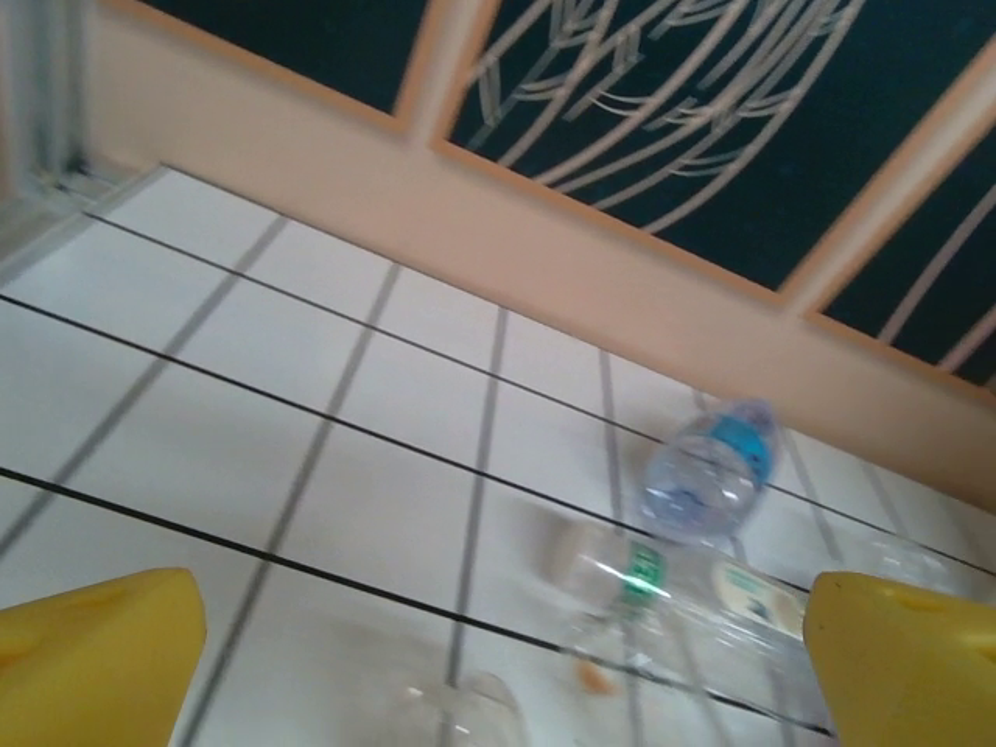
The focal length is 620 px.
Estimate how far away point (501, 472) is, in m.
0.399
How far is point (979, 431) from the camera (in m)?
0.601
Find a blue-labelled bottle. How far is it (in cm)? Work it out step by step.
Location: (708, 467)
Endpoints: (664, 443), (760, 498)
Size in the image = sqrt((760 - 664)^2 + (498 - 443)^2) = 111 px
Real size: about 6.7 cm
Depth = focal length * real size / size in the image = 620 * 6.7 / 111 = 37.4 cm
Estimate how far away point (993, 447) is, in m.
0.611
